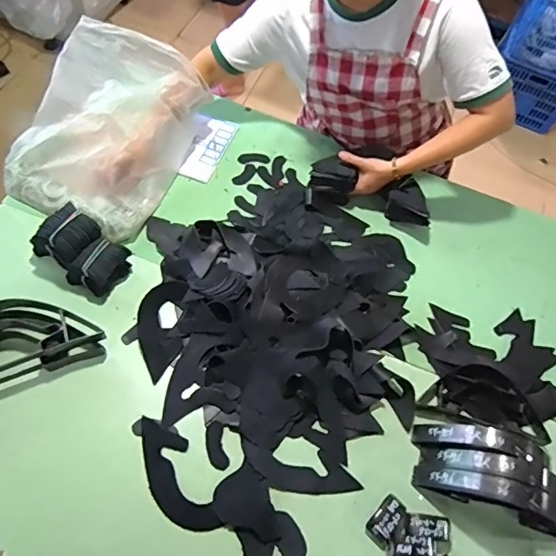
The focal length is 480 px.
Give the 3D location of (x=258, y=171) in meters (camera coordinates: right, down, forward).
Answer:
(-0.046, -0.247, 1.115)

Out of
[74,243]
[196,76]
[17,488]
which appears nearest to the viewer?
[17,488]

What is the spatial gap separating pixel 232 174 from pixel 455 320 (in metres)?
0.578

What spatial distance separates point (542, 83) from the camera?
2.301 metres

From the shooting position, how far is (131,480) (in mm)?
745

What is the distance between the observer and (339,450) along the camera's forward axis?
0.808 metres

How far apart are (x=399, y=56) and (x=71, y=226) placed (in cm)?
69.5

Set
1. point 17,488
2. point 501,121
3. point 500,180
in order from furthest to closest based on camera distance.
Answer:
point 500,180 > point 501,121 > point 17,488

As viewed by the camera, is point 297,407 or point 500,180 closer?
point 297,407

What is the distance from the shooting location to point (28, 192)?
0.949 metres

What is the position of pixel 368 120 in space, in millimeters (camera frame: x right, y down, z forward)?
(205, -357, 1093)

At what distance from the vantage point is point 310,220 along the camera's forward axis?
105.7cm

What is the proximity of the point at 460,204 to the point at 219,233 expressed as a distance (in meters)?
0.595

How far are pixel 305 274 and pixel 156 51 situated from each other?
59.6 cm

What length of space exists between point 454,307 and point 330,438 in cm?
39.7

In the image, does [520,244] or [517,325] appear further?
[520,244]

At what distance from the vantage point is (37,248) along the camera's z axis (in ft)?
2.898

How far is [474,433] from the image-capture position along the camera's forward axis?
78.6 centimetres

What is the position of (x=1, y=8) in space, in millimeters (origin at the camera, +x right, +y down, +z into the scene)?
(-1249, -1215, 2172)

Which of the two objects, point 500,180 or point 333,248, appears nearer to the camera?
point 333,248

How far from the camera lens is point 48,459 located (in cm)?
74.5

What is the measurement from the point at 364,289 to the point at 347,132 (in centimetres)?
41.6

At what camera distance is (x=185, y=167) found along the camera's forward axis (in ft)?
3.521
